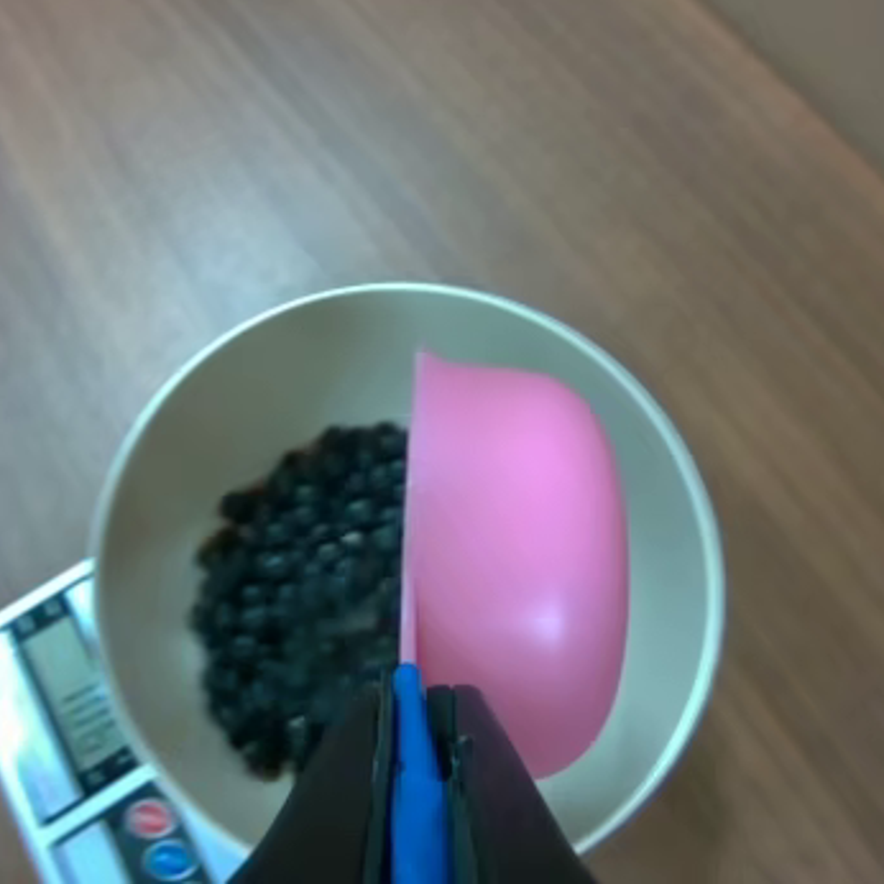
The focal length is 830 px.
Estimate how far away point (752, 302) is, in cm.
38.7
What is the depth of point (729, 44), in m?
0.460
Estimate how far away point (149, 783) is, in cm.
27.1
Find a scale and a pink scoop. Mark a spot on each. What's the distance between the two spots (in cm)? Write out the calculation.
Scale: pixel (106, 831), depth ≈ 26.6 cm
Pink scoop: pixel (514, 504), depth ≈ 12.4 cm
Gap across the image ≈ 16.6 cm
Depth gap = 26.6 − 12.4 = 14.2 cm
Total distance = √(gap across the image² + depth gap²) = √(16.6² + 14.2²) = 21.8 cm
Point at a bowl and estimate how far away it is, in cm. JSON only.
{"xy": [305, 371], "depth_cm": 27.6}
